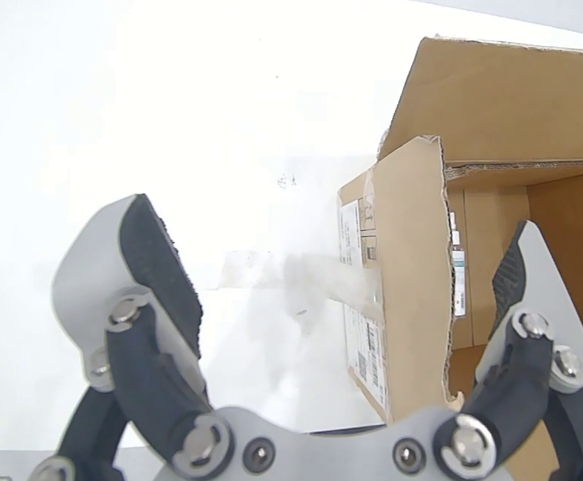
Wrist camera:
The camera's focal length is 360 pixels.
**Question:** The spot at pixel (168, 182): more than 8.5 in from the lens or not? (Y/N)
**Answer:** Y.

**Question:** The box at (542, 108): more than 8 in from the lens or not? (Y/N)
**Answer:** Y.

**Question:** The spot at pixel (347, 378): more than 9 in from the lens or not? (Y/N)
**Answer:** Y.

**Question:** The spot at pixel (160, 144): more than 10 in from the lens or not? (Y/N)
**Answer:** Y.

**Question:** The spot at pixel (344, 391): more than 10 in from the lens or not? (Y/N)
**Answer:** Y.

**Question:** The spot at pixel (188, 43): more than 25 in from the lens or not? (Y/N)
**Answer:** N.

